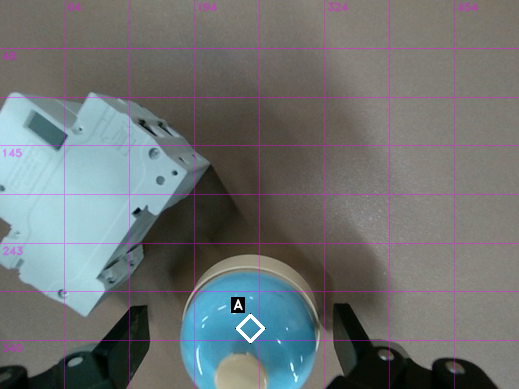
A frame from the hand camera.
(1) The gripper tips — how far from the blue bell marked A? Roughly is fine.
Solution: about 5 centimeters
